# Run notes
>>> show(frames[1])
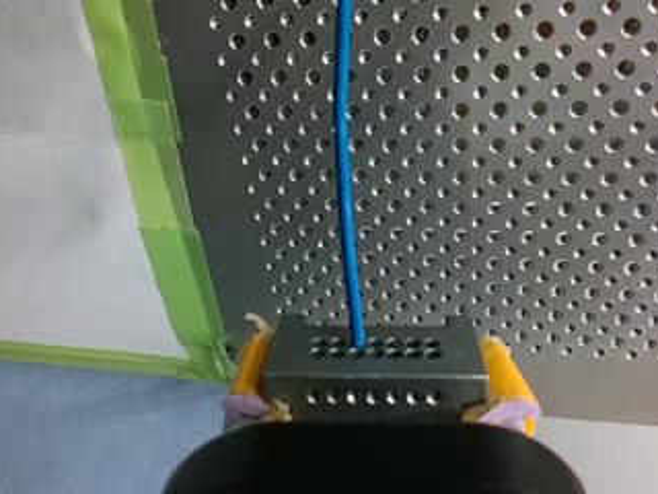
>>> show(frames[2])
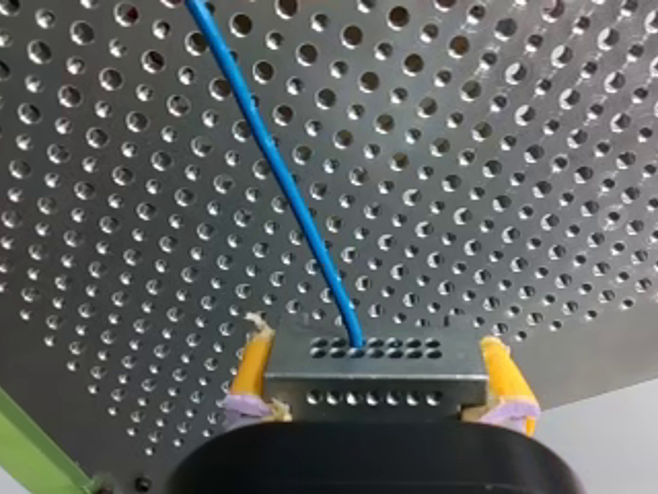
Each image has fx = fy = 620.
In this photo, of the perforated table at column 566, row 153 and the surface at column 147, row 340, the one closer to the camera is the perforated table at column 566, row 153.
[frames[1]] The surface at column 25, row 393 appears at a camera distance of 59.8 cm.
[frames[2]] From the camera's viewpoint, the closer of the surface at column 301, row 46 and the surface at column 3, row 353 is the surface at column 301, row 46.
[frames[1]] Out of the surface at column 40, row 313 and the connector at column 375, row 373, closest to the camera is the connector at column 375, row 373.
